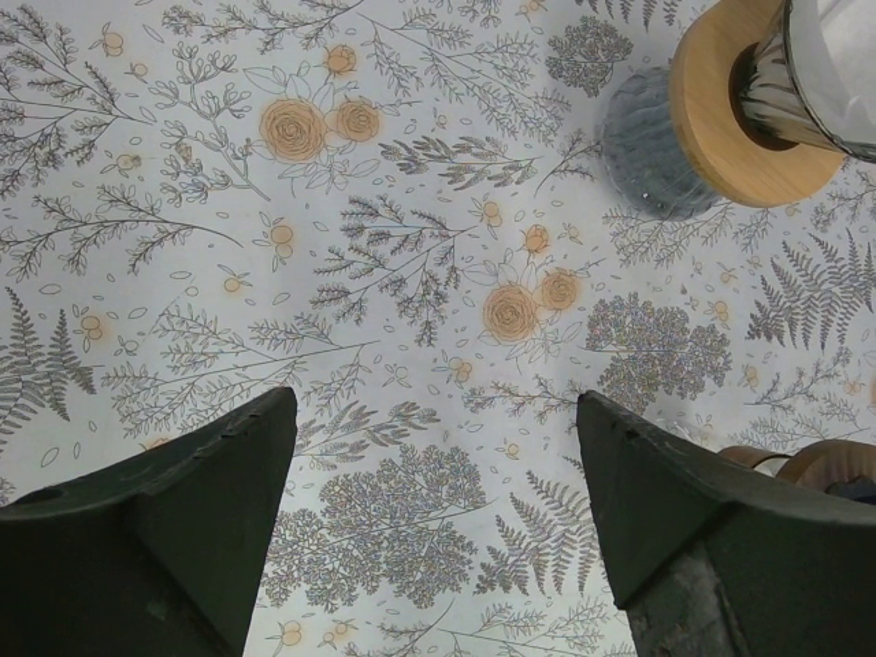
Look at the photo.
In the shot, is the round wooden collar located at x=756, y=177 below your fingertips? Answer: No
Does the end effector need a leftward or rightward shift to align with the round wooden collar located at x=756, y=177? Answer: Right
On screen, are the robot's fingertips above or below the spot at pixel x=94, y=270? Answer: Below
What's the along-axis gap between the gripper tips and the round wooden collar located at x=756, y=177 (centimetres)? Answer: 17.4 cm
